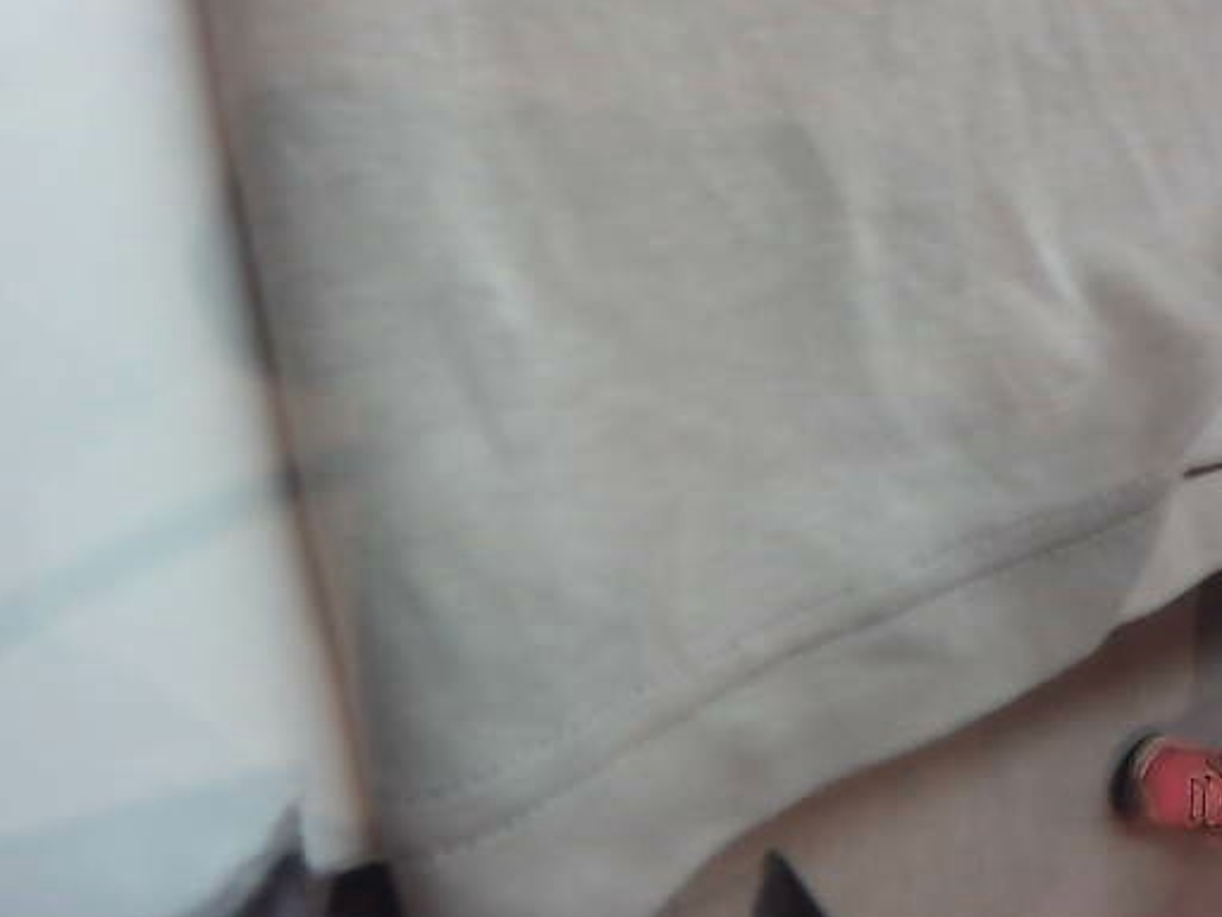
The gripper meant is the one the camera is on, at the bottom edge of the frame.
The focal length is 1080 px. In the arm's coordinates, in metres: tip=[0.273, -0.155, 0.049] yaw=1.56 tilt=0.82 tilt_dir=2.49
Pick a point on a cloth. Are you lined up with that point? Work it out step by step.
Cloth: pixel (779, 273)
Spot straight below the gripper: (440, 846)
Gap right in the picture ≈ 0.045 m
Gap up in the picture ≈ 0.068 m
Picture right, in the arm's axes = (cos(yaw), sin(yaw)) = (cos(1.56), sin(1.56)) = (0.011, 1.000)
Picture up, in the arm's axes = (-sin(yaw), cos(yaw)) = (-1.000, 0.011)
Move = gap right * picture right + gap up * picture up = 0.045 * (0.011, 1.000) + 0.068 * (-1.000, 0.011) = (-0.068, 0.046) m
Target = tip + move = (0.273, -0.155) + (-0.068, 0.046) = (0.205, -0.109) m
Distance to move = sqrt((-0.068)^2 + 0.046^2) = 0.082 m
Lined up (within 0.02 m)? 0.082 >= 0.02, so no
